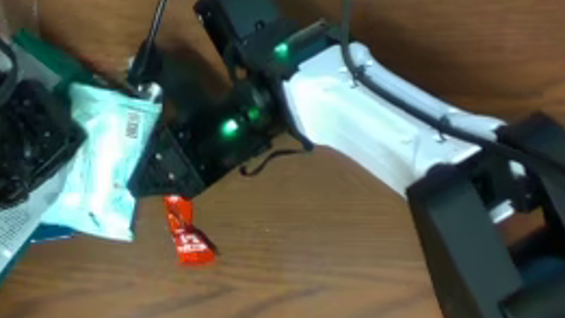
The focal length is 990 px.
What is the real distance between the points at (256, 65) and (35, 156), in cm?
19.6
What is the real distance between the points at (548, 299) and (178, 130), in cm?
36.6
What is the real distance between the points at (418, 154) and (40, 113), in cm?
33.1
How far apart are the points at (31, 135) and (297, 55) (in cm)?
22.2
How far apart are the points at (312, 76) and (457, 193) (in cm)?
17.9
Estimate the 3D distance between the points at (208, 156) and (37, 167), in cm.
14.3
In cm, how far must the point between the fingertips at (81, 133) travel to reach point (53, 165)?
8.5
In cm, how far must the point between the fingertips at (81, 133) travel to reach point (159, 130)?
9.8
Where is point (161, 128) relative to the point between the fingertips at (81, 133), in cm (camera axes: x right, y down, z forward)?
7.4, -0.1, -6.8
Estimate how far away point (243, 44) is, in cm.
76.7
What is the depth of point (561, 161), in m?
0.532
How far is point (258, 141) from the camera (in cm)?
81.2
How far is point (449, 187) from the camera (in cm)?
52.4
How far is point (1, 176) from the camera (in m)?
0.759
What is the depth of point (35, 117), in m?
0.779
